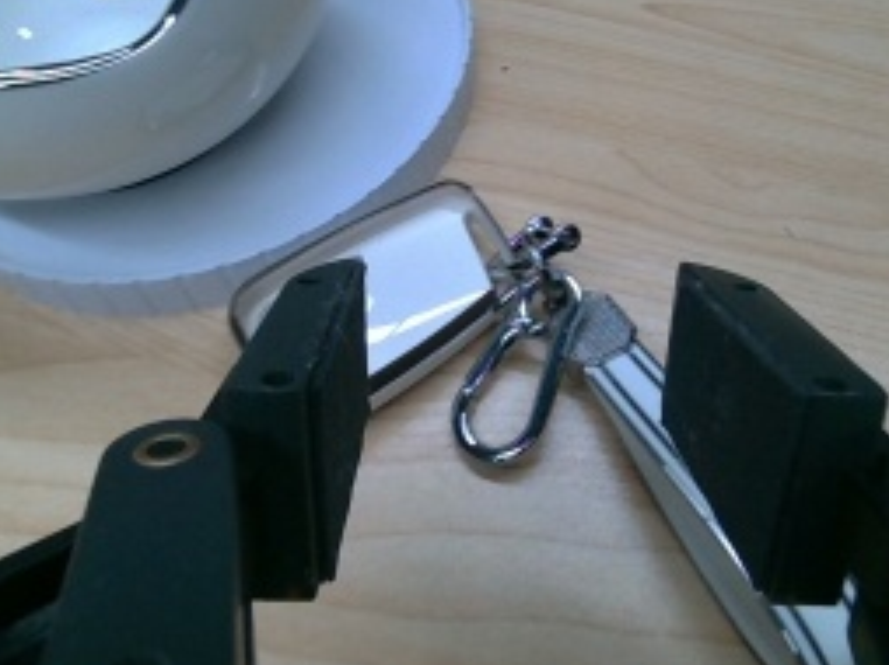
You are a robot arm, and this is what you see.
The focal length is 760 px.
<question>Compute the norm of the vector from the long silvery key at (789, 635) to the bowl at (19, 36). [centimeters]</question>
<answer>Straight line: 23.6 centimeters.</answer>
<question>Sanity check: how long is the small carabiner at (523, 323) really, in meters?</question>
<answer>Approximately 0.045 meters.</answer>
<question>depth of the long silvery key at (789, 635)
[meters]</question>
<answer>Estimated at 0.135 meters.</answer>
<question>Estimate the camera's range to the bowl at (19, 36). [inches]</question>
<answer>Somewhere near 8.2 inches.</answer>
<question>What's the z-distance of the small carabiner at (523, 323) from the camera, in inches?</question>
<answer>The small carabiner at (523, 323) sits about 6.8 inches away.</answer>
